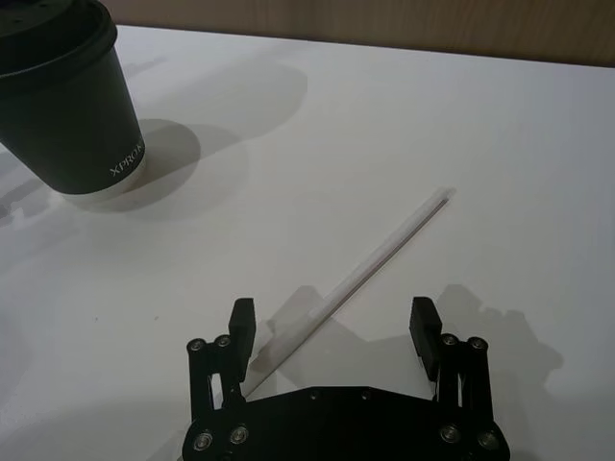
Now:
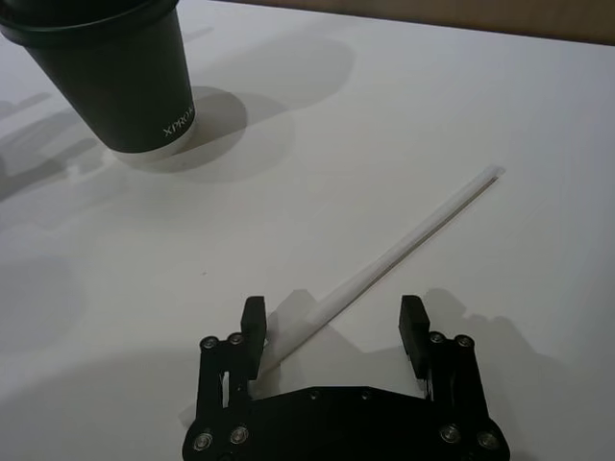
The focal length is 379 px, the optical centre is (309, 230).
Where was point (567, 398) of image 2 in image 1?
[524, 418]
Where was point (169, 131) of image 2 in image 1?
[117, 170]
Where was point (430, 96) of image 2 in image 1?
[381, 119]
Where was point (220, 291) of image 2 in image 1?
[176, 335]
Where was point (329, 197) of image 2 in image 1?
[285, 228]
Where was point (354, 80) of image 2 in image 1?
[306, 106]
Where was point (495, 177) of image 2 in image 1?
[446, 198]
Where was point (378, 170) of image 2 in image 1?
[333, 197]
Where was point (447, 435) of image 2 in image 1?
on the gripper
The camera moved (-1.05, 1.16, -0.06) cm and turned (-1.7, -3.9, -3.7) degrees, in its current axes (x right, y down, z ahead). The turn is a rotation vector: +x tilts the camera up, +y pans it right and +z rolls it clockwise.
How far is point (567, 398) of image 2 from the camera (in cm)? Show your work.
In image 1: (524, 418)
Lens distortion: small
Without the rotation = (524, 418) rotated by (1.7, 3.9, 3.7) degrees = (543, 426)
Disparity in y = 426 - 398 = 28 px
Pixels from centre = 426 - 230 = 196 px
Depth = (focal length · move down - pixels from centre · move ahead) / disparity = (379 · 1.16 - 196 · (-0.06)) / 28 = (439.64 - (-11.76)) / 28 = 451.4 / 28 = 16.1 cm
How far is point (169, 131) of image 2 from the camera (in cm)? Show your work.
In image 1: (117, 170)
Lens distortion: small
Without the rotation = (117, 170) rotated by (1.7, 3.9, 3.7) degrees = (152, 149)
Disparity in y = 149 - 131 = 18 px
Pixels from centre = 149 - 230 = -81 px
Depth = (focal length · move down - pixels from centre · move ahead) / disparity = (379 · 1.16 - (-81) · (-0.06)) / 18 = (439.64 - 4.86) / 18 = 434.78 / 18 = 24.2 cm
